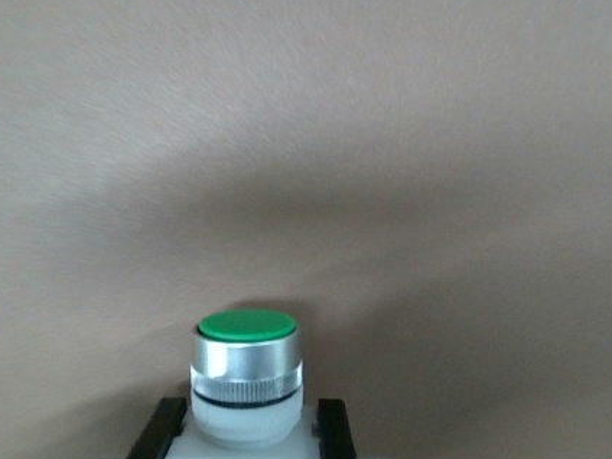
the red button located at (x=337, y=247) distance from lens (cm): not in this picture
